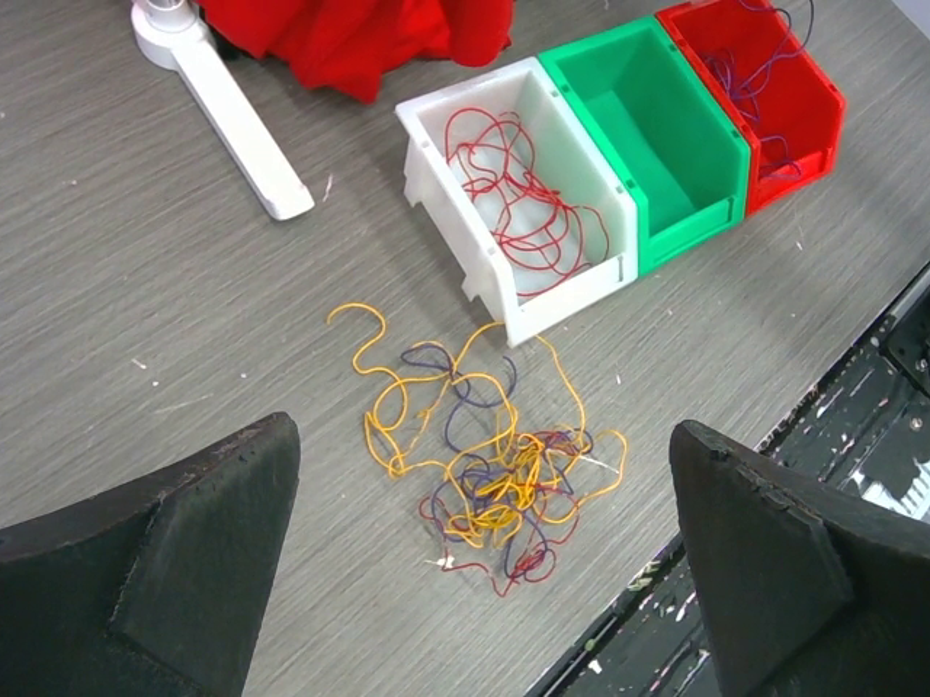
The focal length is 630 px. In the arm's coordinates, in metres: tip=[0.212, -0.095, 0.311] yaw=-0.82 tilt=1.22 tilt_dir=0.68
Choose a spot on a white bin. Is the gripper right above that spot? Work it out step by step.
White bin: pixel (516, 87)
Spot straight below the gripper: (398, 521)
Error right in the picture ≈ 0.068 m
Error up in the picture ≈ 0.317 m
Picture right, in the arm's axes = (cos(yaw), sin(yaw)) = (cos(-0.82), sin(-0.82)) = (0.682, -0.731)
Picture up, in the arm's axes = (-sin(yaw), cos(yaw)) = (0.731, 0.682)
Move = error right · picture right + error up · picture up = 0.068 · (0.682, -0.731) + 0.317 · (0.731, 0.682) = (0.278, 0.166) m
Goal = tip + move = (0.212, -0.095) + (0.278, 0.166) = (0.490, 0.071) m
Length of the move = √(0.278² + 0.166²) = 0.324 m
Lined up (within 0.02 m)? 0.324 ≥ 0.02, so no
